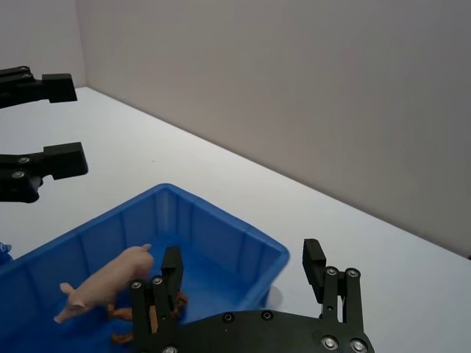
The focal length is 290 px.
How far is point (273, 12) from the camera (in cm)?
44.9
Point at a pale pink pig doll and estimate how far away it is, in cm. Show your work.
Position in the image: (100, 288)
Edges: (97, 272), (113, 304)
Size in pixels = sqrt((113 - 97)^2 + (304 - 272)^2) = 36 px
Actual size: about 3.3 cm
Depth = focal length * actual size / size in pixels = 290 * 3.3 / 36 = 26.6 cm
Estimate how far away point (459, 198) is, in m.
0.392
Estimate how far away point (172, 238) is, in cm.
37.5
